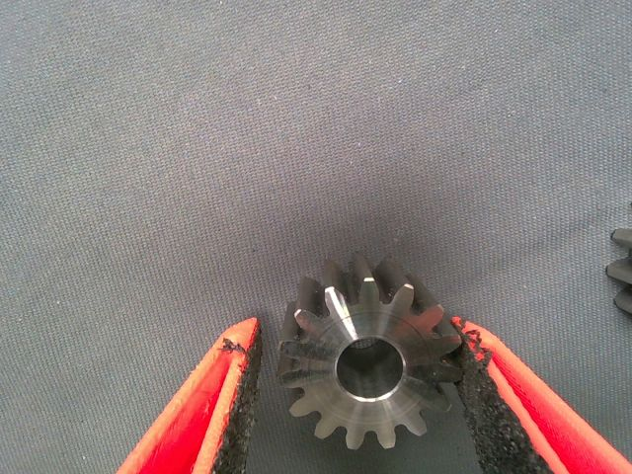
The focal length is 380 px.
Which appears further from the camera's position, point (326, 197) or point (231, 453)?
point (326, 197)

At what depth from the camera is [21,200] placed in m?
0.101

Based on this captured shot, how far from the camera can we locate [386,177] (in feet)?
0.332

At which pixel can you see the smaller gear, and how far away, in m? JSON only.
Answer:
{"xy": [365, 363], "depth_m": 0.090}

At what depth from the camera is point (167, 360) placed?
109mm

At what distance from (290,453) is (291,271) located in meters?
0.058

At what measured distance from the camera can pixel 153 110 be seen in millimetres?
97

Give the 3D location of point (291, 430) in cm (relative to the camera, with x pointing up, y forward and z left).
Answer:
(-6.0, 11.4, 0.9)

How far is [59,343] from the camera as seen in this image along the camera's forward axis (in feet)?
0.354

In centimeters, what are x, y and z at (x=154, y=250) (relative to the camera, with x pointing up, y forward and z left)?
(-0.5, 10.3, 4.6)

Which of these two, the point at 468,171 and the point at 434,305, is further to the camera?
the point at 468,171

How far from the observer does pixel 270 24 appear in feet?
0.310

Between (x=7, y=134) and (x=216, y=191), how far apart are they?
0.186 ft

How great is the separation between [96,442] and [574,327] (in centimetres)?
14.7

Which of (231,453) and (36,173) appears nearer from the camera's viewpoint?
(231,453)

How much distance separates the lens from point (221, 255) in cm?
10.4

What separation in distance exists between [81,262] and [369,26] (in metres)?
0.099

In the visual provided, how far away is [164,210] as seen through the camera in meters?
0.102
